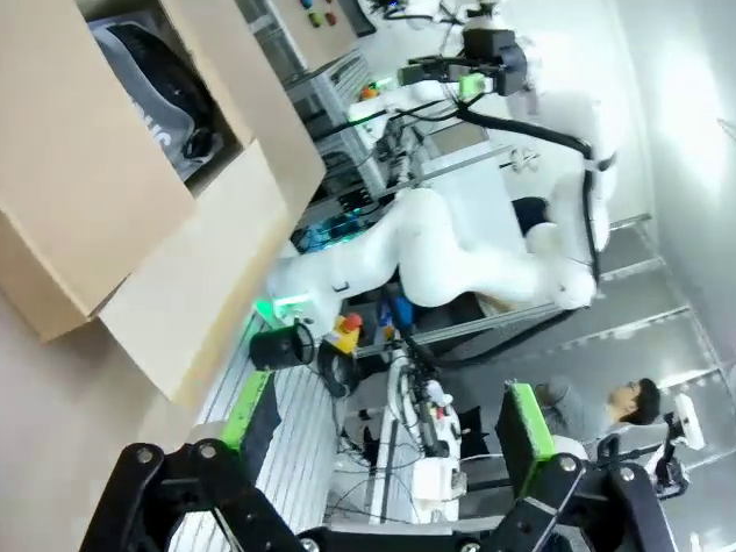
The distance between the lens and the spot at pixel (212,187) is 422 mm.
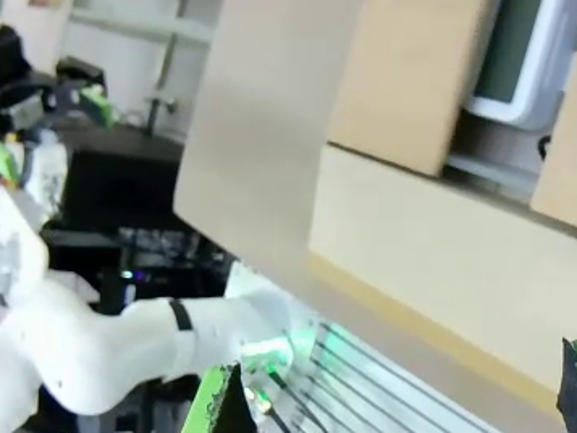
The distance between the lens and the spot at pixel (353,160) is 498 mm.
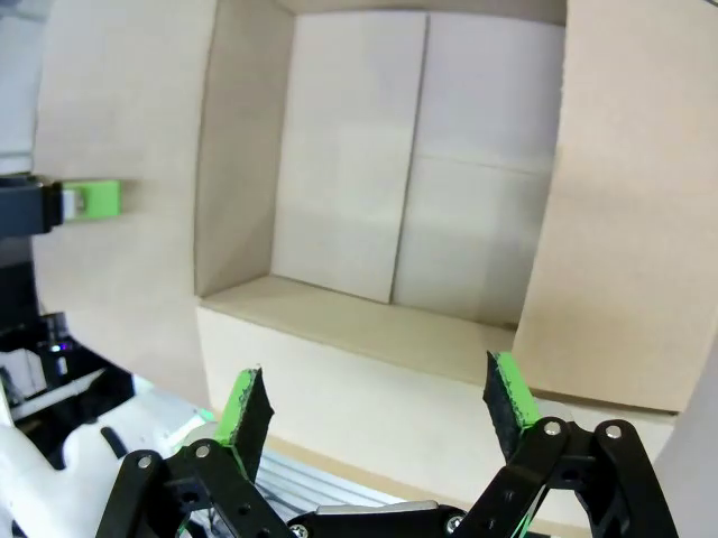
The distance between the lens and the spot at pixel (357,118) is 329 mm.
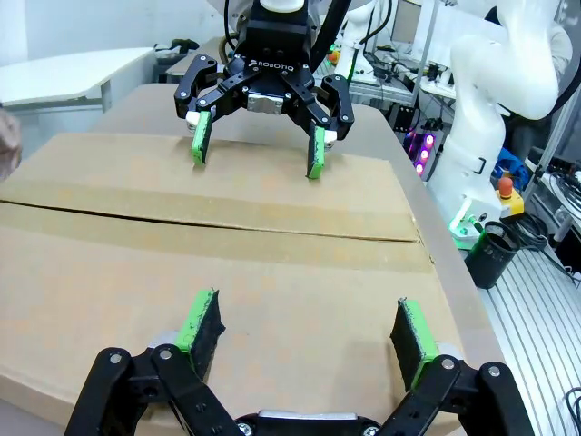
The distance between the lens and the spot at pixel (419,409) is 76 mm.
